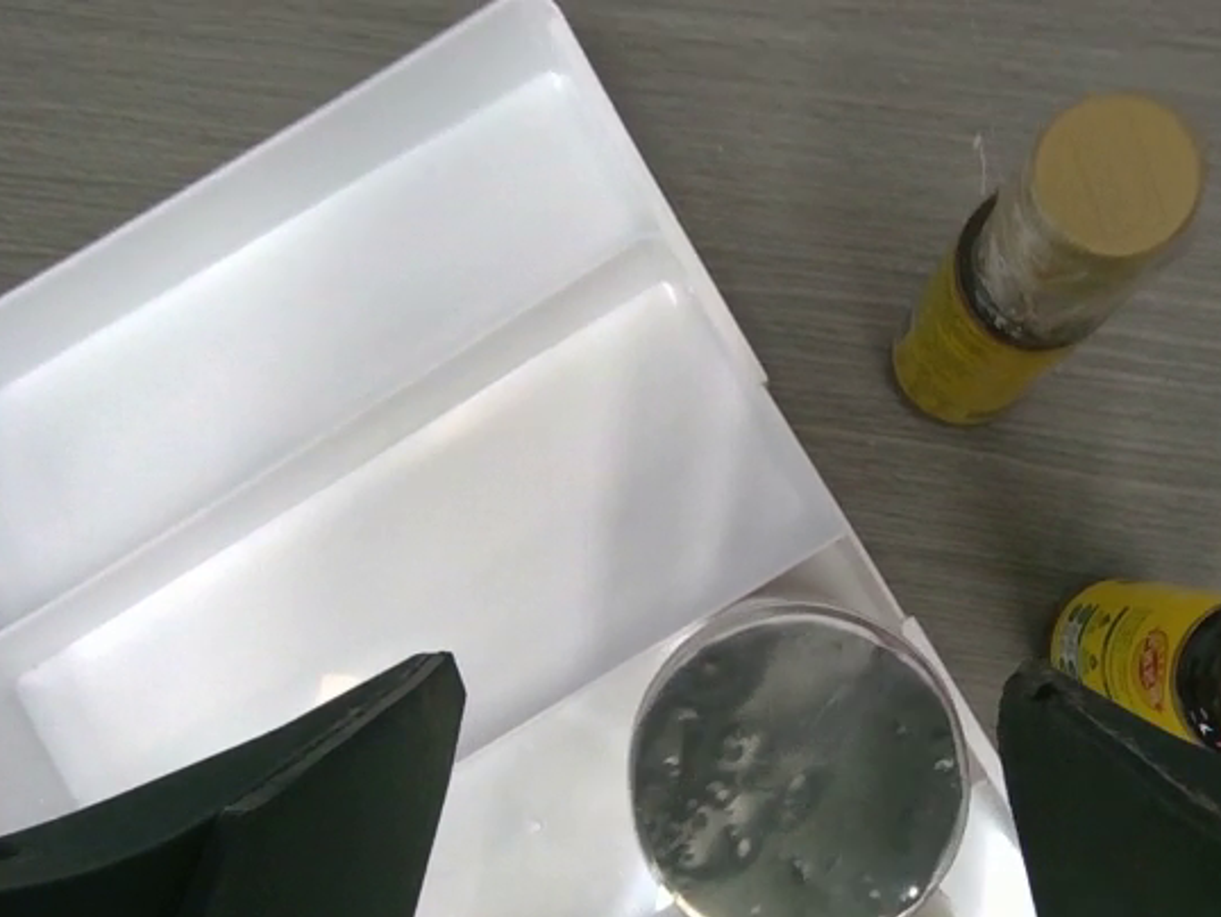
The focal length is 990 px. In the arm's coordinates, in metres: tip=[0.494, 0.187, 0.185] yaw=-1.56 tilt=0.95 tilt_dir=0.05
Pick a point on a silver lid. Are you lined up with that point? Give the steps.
Silver lid: pixel (802, 743)
Going straight down, the gripper lands at: (723, 672)
Offset right in the picture ≈ 0.013 m
Offset up in the picture ≈ -0.011 m
Picture right, in the arm's axes = (cos(yaw), sin(yaw)) = (cos(-1.56), sin(-1.56)) = (0.011, -1.000)
Picture up, in the arm's axes = (-sin(yaw), cos(yaw)) = (1.000, 0.011)
Move = offset right × picture right + offset up × picture up = 0.013 × (0.011, -1.000) + (-0.011) × (1.000, 0.011) = (-0.011, -0.013) m
New position = tip + move = (0.494, 0.187) + (-0.011, -0.013) = (0.483, 0.174) m
Length of the move = √((-0.011)² + (-0.013)²) = 0.017 m
Lined up (within 0.02 m)? 0.017 < 0.02, so yes
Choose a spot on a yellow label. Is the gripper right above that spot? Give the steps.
Yellow label: pixel (1129, 623)
Going straight down, the gripper lands at: (723, 672)
Offset right in the picture ≈ 0.096 m
Offset up in the picture ≈ 0.009 m
Picture right, in the arm's axes = (cos(yaw), sin(yaw)) = (cos(-1.56), sin(-1.56)) = (0.011, -1.000)
Picture up, in the arm's axes = (-sin(yaw), cos(yaw)) = (1.000, 0.011)
Move = offset right × picture right + offset up × picture up = 0.096 × (0.011, -1.000) + 0.009 × (1.000, 0.011) = (0.010, -0.096) m
New position = tip + move = (0.494, 0.187) + (0.010, -0.096) = (0.504, 0.091) m
Length of the move = √(0.010² + (-0.096)²) = 0.097 m
Lined up (within 0.02 m)? 0.097 ≥ 0.02, so no
